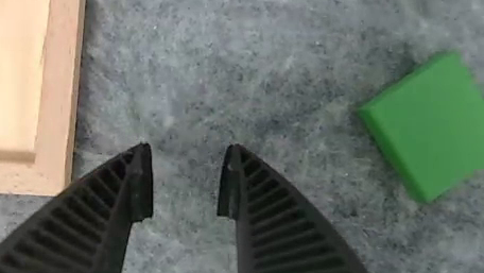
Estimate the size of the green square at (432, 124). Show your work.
Real size: about 3.8 cm
Opposite edges: (402, 79), (468, 177)
Apparent size = sqrt((468 - 402)^2 + (177 - 79)^2) = 118 px
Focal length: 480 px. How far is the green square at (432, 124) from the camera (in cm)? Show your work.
Depth = focal length * real size / apparent size = 480 * 3.8 / 118 = 15.5 cm
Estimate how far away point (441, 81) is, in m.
0.159
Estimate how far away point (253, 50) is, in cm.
16.7
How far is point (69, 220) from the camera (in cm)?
10.0
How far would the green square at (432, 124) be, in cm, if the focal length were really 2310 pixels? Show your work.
Depth = focal length * real size / apparent size = 2310 * 3.8 / 118 = 74.4 cm
